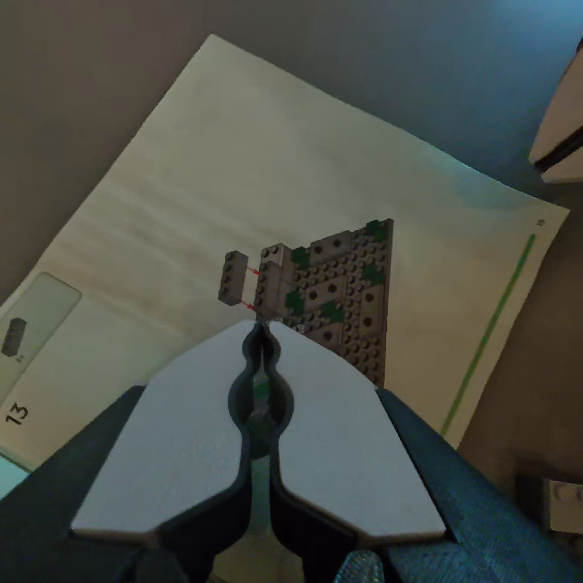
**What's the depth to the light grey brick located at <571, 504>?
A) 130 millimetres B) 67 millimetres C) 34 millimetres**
A) 130 millimetres

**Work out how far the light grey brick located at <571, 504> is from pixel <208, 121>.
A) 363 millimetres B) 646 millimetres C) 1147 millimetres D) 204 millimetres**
D) 204 millimetres

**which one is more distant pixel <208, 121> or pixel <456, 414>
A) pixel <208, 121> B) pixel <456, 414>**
A) pixel <208, 121>

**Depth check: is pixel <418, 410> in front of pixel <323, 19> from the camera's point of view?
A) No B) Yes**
B) Yes

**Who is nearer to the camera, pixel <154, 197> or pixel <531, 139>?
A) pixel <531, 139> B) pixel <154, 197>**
B) pixel <154, 197>

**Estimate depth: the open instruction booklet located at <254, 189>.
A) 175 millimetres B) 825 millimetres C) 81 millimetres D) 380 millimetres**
A) 175 millimetres

